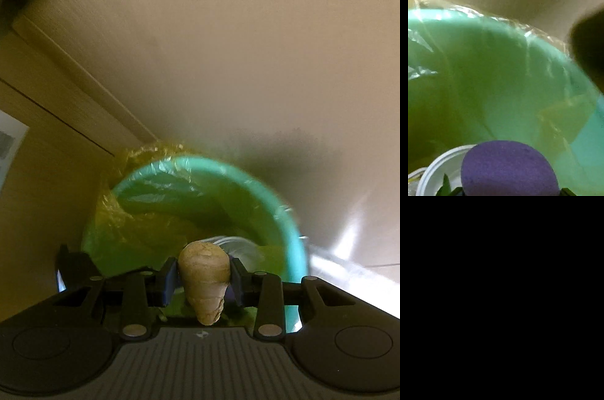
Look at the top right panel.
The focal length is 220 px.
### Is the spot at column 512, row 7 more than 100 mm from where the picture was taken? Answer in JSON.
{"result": true}

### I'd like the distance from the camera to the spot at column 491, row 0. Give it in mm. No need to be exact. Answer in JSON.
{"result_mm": 168}

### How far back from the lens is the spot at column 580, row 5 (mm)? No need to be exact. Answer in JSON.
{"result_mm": 167}

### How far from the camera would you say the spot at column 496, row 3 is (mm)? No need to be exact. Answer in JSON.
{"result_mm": 171}

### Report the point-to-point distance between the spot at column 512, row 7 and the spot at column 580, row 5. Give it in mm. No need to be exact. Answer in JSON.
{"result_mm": 56}

